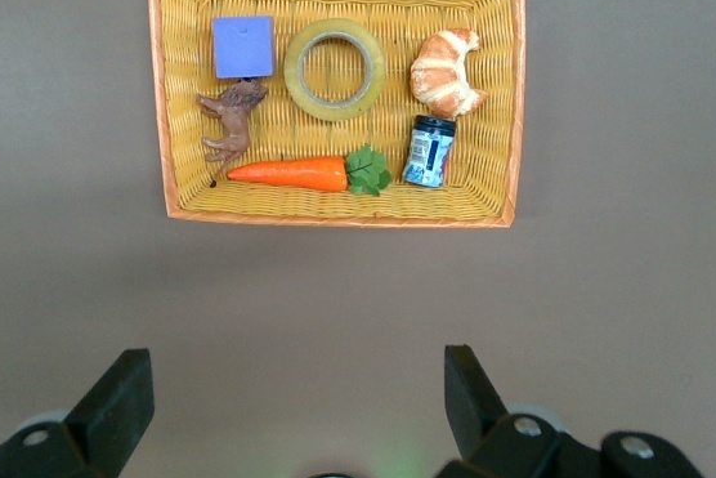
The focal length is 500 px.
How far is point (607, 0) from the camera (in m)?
0.57
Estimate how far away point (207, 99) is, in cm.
56.8
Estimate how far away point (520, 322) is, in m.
0.64
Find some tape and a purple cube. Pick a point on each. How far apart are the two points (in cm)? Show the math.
Tape: at (353, 32), depth ~ 53.6 cm
Purple cube: at (245, 54), depth ~ 52.2 cm
Gap in the image plane ~ 11.7 cm
Depth gap = 53.6 - 52.2 = 1.4 cm
Total distance = sqrt(gap in the image plane**2 + depth gap**2) = sqrt(11.7**2 + 1.4**2) = 11.8 cm
